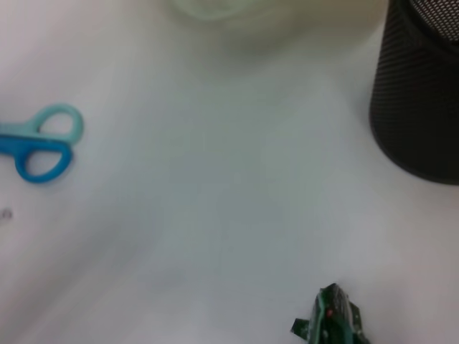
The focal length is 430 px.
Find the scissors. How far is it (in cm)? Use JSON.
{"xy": [21, 139], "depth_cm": 27.1}
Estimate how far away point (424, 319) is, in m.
0.200
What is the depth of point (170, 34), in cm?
28.6
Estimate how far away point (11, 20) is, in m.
0.318
